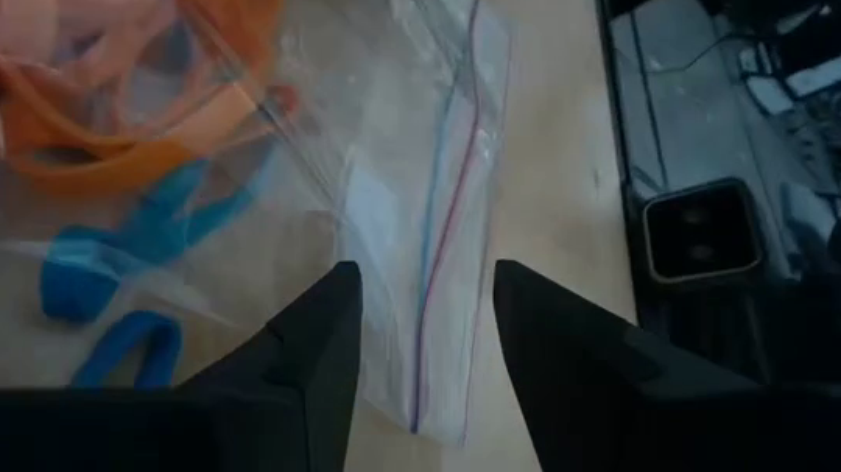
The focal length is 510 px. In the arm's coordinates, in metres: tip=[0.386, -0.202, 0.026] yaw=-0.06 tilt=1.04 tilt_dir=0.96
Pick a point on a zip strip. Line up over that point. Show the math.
Zip strip: pixel (439, 223)
Going straight down, the gripper lands at: (358, 308)
Error right in the picture: about 0.030 m
Error up in the picture: about 0.032 m
Picture right, in the arm's axes = (cos(yaw), sin(yaw)) = (cos(-0.06), sin(-0.06)) = (0.998, -0.060)
Picture up, in the arm's axes = (-sin(yaw), cos(yaw)) = (0.060, 0.998)
Move = error right * picture right + error up * picture up = 0.030 * (0.998, -0.060) + 0.032 * (0.060, 0.998) = (0.032, 0.030) m
Target = tip + move = (0.386, -0.202) + (0.032, 0.030) = (0.418, -0.172) m
Length of the move = sqrt(0.032^2 + 0.030^2) = 0.044 m
Lined up before the move (within 0.02 m)? 0.044 >= 0.02, so no
